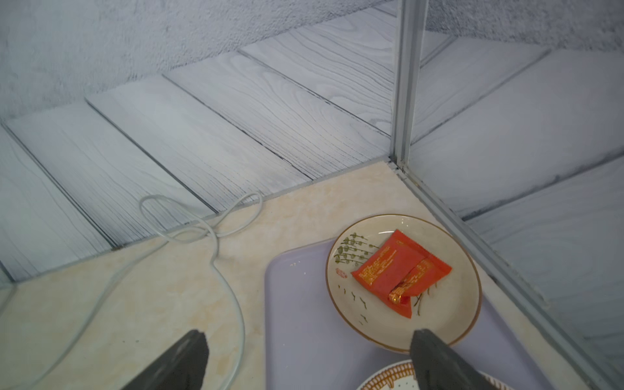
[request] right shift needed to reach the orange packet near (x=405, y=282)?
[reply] Yes.
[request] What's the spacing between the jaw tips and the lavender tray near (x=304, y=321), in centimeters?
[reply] The straight-line distance between the gripper tips and the lavender tray near (x=304, y=321) is 20.2 centimetres.
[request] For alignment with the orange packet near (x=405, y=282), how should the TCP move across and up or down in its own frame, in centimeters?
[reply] The alignment correction needed for the orange packet near (x=405, y=282) in the gripper frame is 11.2 centimetres right and 10.5 centimetres down.
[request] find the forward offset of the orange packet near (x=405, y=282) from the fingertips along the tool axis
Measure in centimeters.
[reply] The orange packet near (x=405, y=282) lies ahead of the gripper tips, along the gripper axis, by 13.1 centimetres.
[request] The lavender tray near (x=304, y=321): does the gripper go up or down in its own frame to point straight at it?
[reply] In the gripper's own frame, the vertical direction toward the lavender tray near (x=304, y=321) is down.
